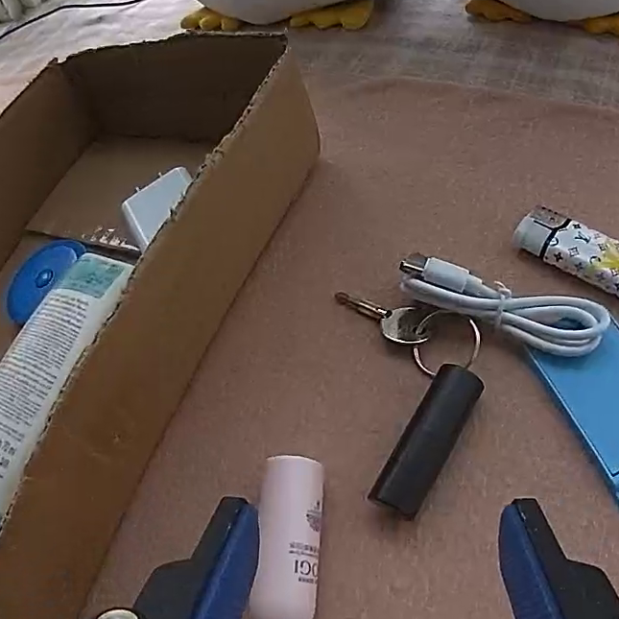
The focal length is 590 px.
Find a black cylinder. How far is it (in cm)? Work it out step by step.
Location: (427, 441)
Edges: (390, 507), (467, 370)
Apparent size = sqrt((467 - 390)^2 + (507 - 370)^2) = 157 px
Real size ≈ 5.1 cm
Depth = focal length * real size / apparent size = 590 * 5.1 / 157 = 19.2 cm
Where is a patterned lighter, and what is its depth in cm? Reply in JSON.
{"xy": [614, 269], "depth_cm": 20.7}
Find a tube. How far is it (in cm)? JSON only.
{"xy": [29, 384], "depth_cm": 19.3}
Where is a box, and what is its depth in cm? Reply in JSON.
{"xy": [144, 307], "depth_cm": 17.6}
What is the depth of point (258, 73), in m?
0.245
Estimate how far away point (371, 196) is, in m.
0.257
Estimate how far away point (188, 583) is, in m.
0.084
